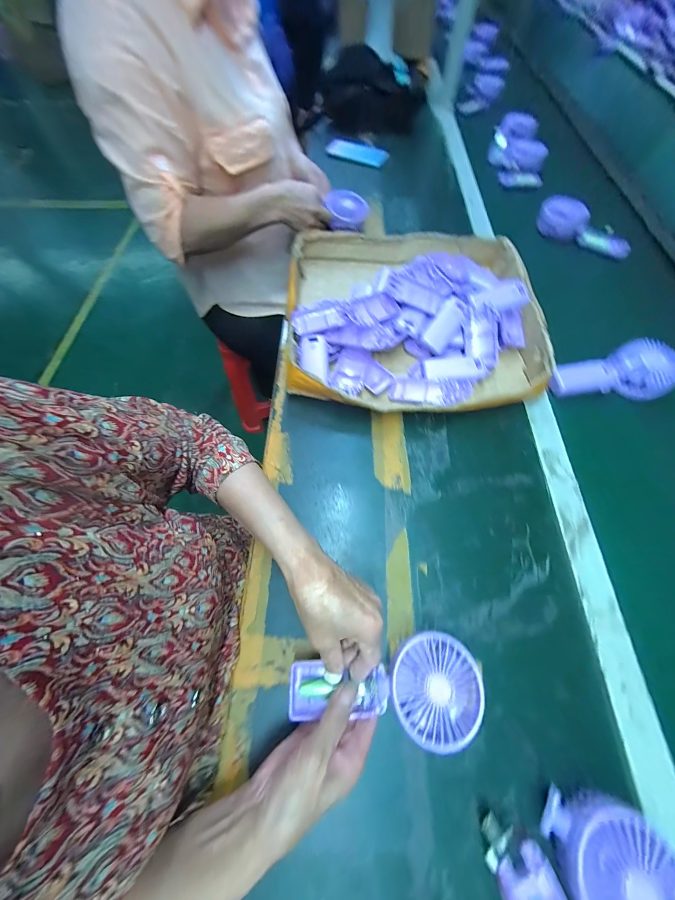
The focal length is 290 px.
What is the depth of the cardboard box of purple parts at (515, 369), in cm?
49.7
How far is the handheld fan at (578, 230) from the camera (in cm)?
63.1
